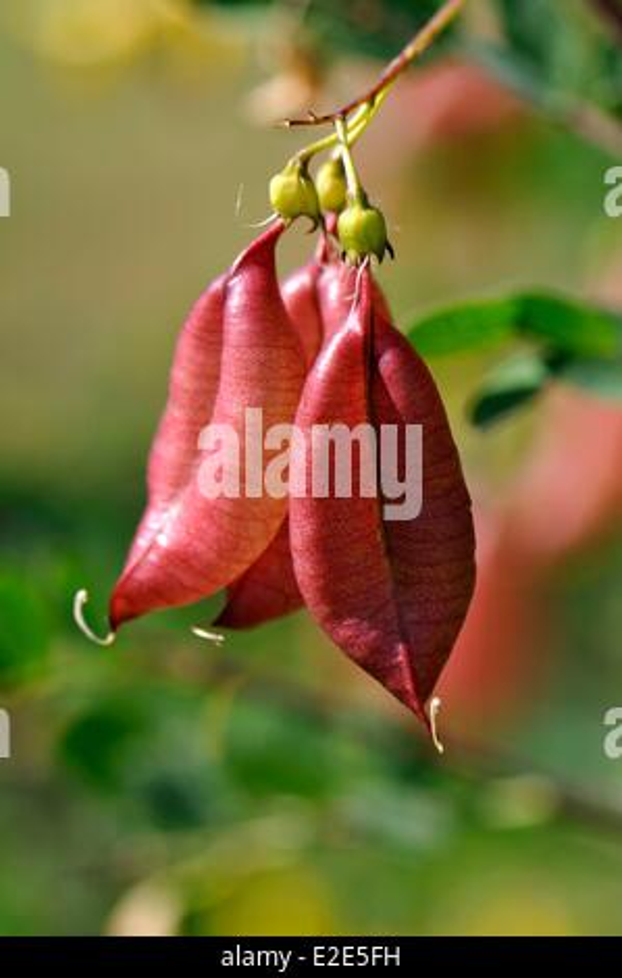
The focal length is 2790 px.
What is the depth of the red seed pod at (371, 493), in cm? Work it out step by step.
Edges: (371, 274), (371, 678)
Physical size ≈ 4.7 cm
Size in pixels = 678 - 274 = 404 px
Distance from the camera = focal length * physical size / size in pixels = 2790 * 4.7 / 404 = 32.5 cm
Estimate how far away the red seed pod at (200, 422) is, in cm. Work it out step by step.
Edges: (279, 224), (179, 606)
Physical size ≈ 4.8 cm
Size in pixels = sqrt((279 - 179)^2 + (606 - 224)^2) = 395 px
Distance from the camera = focal length * physical size / size in pixels = 2790 * 4.8 / 395 = 33.9 cm
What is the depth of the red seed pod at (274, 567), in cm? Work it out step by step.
Edges: (318, 268), (237, 630)
Physical size ≈ 4.7 cm
Size in pixels = sqrt((318 - 237)^2 + (630 - 268)^2) = 371 px
Distance from the camera = focal length * physical size / size in pixels = 2790 * 4.7 / 371 = 35.3 cm
